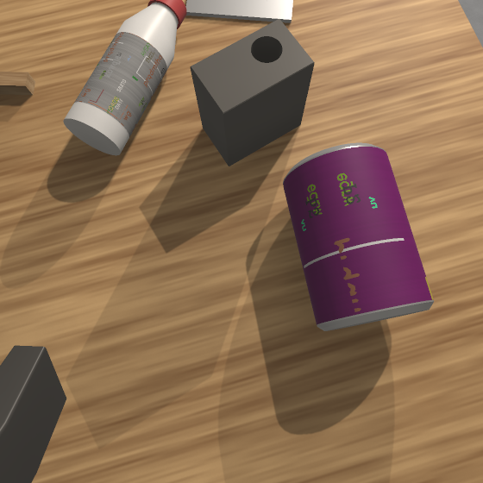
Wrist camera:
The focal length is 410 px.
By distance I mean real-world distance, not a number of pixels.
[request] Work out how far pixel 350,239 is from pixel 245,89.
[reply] About 11.7 cm.
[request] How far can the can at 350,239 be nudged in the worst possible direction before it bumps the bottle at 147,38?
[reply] About 12.7 cm.
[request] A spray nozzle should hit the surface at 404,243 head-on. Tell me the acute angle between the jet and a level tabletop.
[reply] About 55°.
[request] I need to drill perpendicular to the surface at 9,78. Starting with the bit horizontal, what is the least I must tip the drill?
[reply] About 90°.
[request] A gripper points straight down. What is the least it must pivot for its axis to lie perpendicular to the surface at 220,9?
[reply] About 0°.
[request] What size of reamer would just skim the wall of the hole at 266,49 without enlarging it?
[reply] About 2.1 cm.
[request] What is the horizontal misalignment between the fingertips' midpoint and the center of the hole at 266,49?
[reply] About 20.1 cm.
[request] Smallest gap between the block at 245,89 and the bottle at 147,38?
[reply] About 4.3 cm.
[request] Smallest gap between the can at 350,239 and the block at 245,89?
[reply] About 4.4 cm.
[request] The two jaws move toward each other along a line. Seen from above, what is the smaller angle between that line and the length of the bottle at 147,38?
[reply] About 68°.
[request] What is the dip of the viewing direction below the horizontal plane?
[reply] About 75°.
